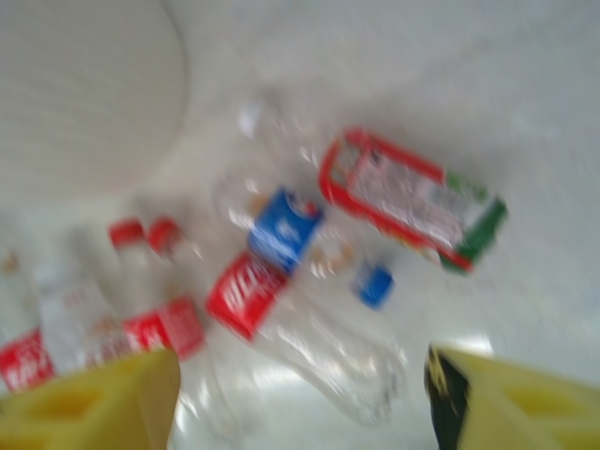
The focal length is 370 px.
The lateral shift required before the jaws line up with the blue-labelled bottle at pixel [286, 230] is 9 mm left.
